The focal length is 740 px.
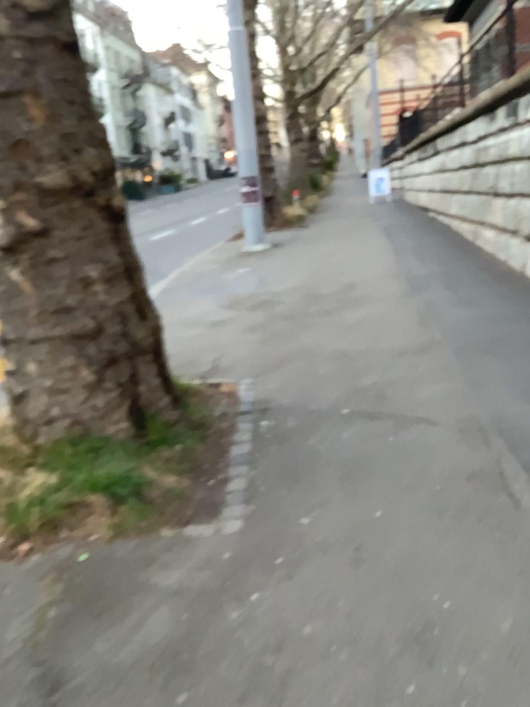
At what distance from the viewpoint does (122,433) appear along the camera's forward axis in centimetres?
400

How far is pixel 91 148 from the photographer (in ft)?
12.7

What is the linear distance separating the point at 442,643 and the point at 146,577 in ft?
3.87

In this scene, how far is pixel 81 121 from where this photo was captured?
3.83 metres

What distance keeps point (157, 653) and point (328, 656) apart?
0.57 metres

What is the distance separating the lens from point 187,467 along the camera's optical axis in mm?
3937

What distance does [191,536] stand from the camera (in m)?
3.22

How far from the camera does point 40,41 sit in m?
3.63

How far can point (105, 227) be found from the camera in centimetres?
401

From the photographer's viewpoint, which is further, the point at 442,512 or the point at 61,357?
the point at 61,357

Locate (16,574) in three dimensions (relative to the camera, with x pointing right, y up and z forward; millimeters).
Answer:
(-1019, -906, 3026)

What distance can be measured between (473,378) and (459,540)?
2040mm

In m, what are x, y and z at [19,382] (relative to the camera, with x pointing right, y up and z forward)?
(-1.28, -0.15, 3.85)

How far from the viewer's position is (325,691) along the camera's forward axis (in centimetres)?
217

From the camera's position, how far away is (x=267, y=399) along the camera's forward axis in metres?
4.85

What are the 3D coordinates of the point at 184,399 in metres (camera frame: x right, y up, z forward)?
(-0.53, -0.30, 4.89)

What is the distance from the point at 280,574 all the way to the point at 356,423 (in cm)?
158

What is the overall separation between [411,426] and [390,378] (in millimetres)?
848

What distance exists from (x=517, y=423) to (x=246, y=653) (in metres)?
2.24
